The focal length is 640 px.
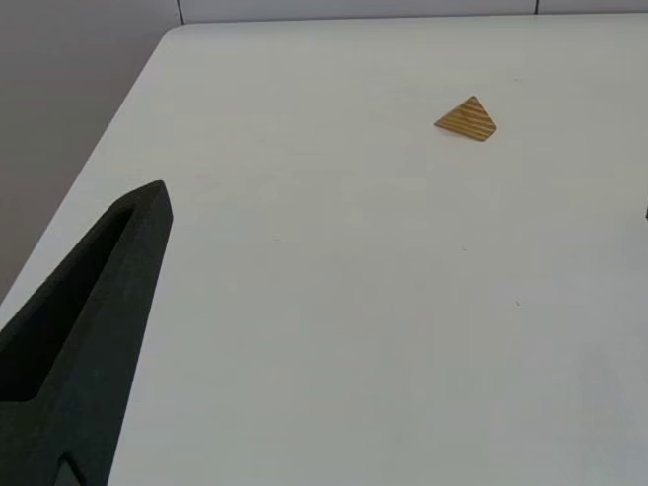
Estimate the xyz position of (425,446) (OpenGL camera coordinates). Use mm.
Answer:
(51, -101, -317)

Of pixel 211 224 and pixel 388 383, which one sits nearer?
pixel 388 383

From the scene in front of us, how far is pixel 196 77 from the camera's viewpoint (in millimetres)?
627

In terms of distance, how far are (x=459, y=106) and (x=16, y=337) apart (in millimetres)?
508

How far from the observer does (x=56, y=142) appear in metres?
0.874

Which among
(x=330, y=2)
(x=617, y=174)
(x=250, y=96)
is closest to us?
(x=617, y=174)

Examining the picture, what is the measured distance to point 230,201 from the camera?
1.561 feet

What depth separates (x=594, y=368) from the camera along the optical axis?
0.342 m

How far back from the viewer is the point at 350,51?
2.129ft

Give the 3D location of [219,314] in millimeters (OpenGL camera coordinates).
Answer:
(-62, -43, -394)

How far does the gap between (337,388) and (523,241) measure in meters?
0.167

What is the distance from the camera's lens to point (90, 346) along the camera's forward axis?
8.2 cm

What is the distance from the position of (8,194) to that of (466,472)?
0.847m

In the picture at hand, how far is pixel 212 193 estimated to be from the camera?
0.486 meters

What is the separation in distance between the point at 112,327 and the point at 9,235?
3.336ft

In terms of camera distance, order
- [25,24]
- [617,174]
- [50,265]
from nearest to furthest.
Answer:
[50,265] < [617,174] < [25,24]

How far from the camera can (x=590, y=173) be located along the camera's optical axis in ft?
1.547

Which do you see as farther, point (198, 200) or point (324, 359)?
point (198, 200)

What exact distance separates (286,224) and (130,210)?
0.344 metres

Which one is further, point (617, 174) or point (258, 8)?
point (258, 8)

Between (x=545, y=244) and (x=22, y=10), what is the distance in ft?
2.136

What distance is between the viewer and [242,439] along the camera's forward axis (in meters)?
0.329

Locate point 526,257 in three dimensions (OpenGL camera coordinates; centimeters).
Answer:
(13.3, -1.0, -40.9)
